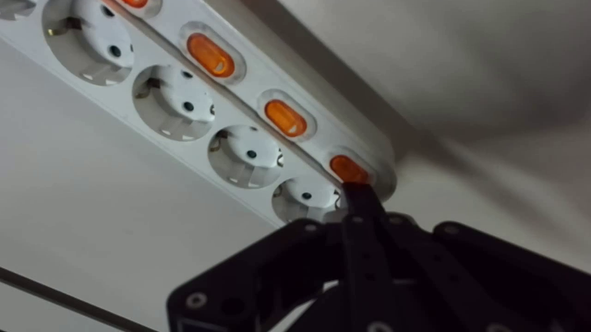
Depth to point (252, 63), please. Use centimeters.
14.2cm

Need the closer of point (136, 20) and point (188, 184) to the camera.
point (136, 20)

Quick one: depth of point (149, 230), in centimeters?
27.4cm

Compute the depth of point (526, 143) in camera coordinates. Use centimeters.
18.9cm

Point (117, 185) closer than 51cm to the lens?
yes

